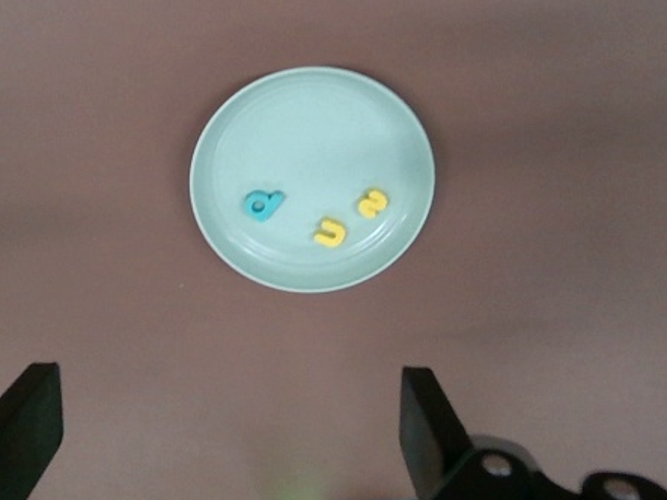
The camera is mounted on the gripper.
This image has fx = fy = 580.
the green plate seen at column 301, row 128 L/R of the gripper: right
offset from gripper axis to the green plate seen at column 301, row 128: 36 millimetres right, 55 millimetres up
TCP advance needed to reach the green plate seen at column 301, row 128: 321 millimetres
